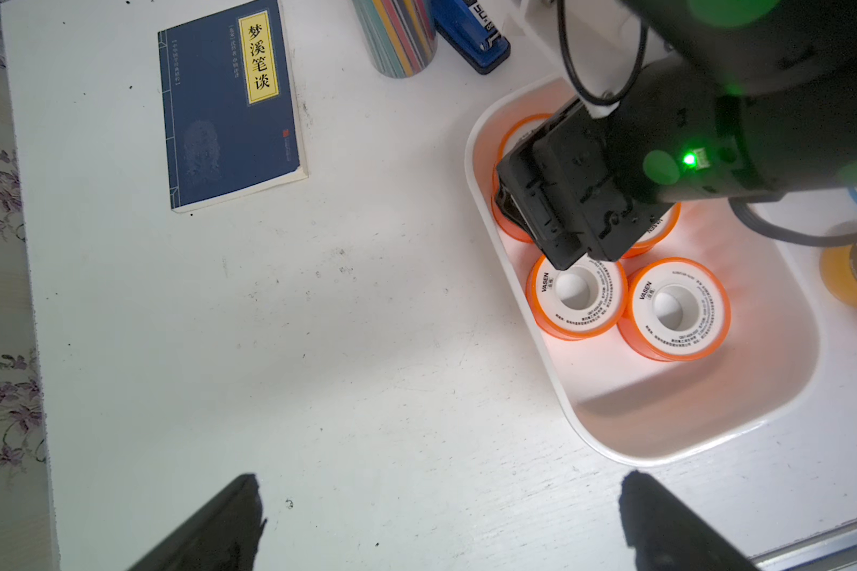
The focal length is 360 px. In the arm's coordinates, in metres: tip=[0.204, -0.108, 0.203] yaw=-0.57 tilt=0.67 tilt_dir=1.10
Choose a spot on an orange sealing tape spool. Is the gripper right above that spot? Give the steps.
Orange sealing tape spool: pixel (674, 325)
Spot straight below the gripper: (471, 408)
Gap right in the image ≈ 0.156 m
Gap up in the image ≈ 0.060 m
Image right, in the arm's axes = (cos(yaw), sin(yaw)) = (cos(-0.57), sin(-0.57)) = (0.842, -0.540)
Image up, in the arm's axes = (-sin(yaw), cos(yaw)) = (0.540, 0.842)
Move = gap right × image right + gap up × image up = 0.156 × (0.842, -0.540) + 0.060 × (0.540, 0.842) = (0.164, -0.034) m
Target = tip + move = (0.204, -0.108) + (0.164, -0.034) = (0.368, -0.142) m
Length of the move = √(0.164² + (-0.034)²) = 0.167 m
Lined up (within 0.02 m)? 0.167 ≥ 0.02, so no
